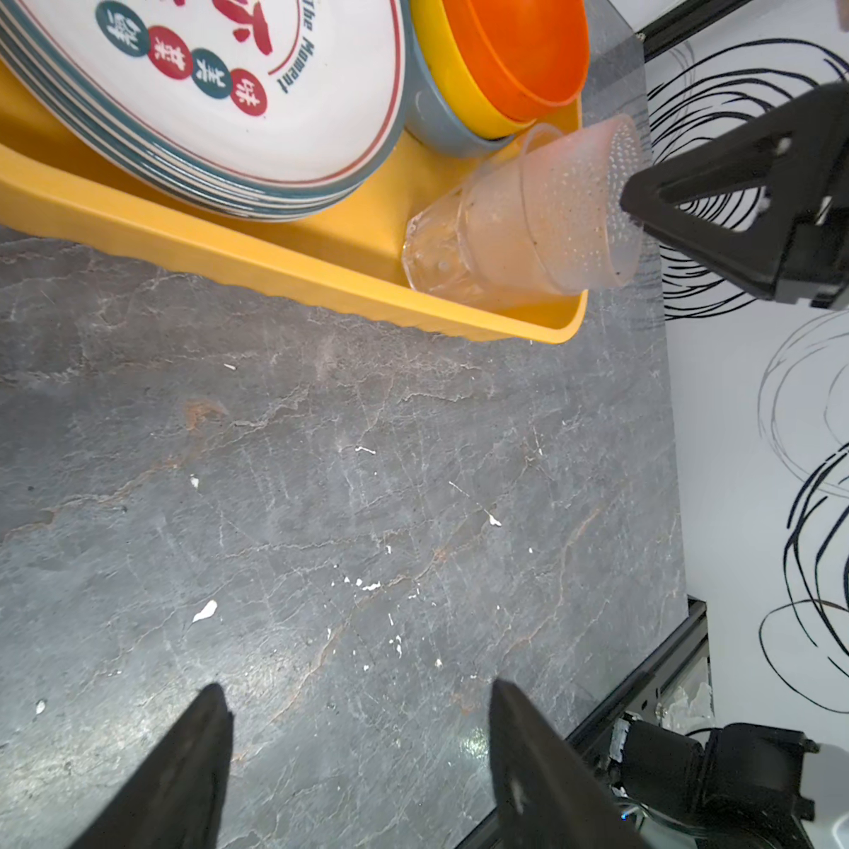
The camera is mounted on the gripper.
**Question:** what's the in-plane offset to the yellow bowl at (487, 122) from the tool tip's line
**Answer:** Right 76 millimeters / up 115 millimeters

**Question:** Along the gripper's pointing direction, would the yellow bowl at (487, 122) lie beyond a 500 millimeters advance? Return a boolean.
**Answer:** False

